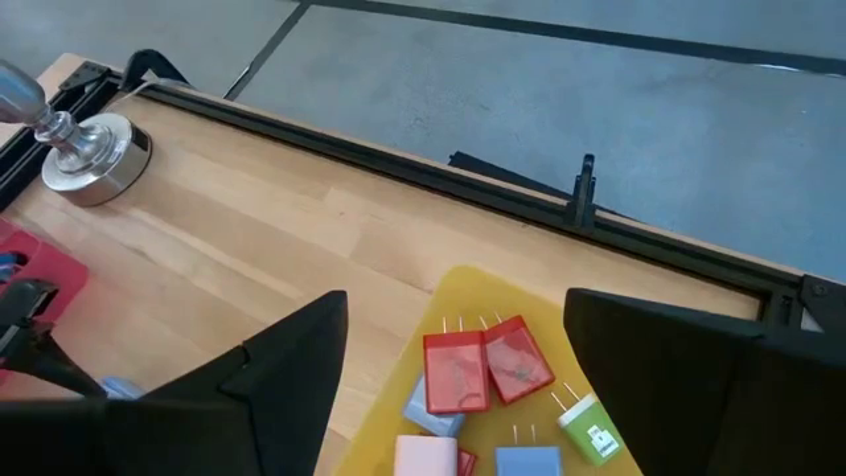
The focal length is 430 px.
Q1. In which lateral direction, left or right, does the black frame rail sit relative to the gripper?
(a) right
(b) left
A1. a

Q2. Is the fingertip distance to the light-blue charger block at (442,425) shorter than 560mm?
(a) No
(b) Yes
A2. b

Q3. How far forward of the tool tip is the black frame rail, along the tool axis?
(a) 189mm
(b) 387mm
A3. a

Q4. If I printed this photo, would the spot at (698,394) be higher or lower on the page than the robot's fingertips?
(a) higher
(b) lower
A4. b

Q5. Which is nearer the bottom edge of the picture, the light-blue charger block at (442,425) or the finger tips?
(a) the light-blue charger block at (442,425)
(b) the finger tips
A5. a

